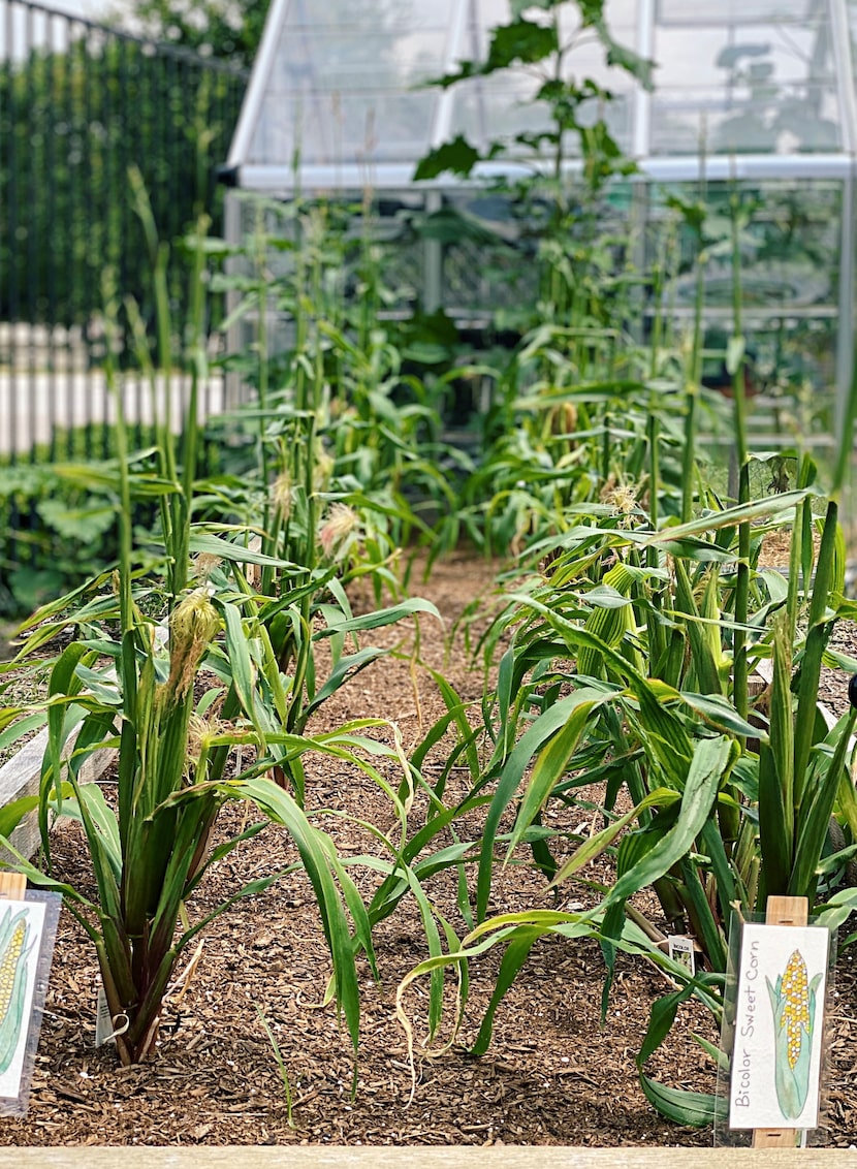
> Does the plant label sign at 779,1028 surpass 0.4 ft in width? (Y/N)
N.
> Between the plant label sign at 779,1028 and the green corn leaf at 515,780, how far is it? Use a full sentence.
distance from the green corn leaf at 515,780 to the plant label sign at 779,1028 is roughly 1.0 ft
> Set the gripper width for the young corn ear at 190,639: how wide is it? Use a full sentence.
Side to side, the width of the young corn ear at 190,639 is about 0.1 ft.
> Give the depth of the wooden stake at 781,918 relative to the camera. Use a full sentence.
The estimated depth of the wooden stake at 781,918 from the camera is 5.5 ft.
